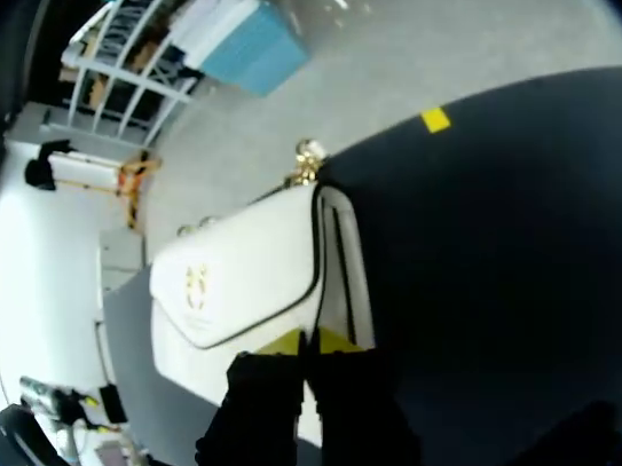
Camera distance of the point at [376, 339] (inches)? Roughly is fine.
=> About 5 in.
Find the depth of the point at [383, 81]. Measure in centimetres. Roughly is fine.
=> About 100 cm.
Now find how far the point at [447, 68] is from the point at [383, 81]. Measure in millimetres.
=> About 341 mm.
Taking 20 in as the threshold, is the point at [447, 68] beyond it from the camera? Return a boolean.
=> True
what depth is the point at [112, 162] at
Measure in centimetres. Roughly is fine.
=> About 244 cm.
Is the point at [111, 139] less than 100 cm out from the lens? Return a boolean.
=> False
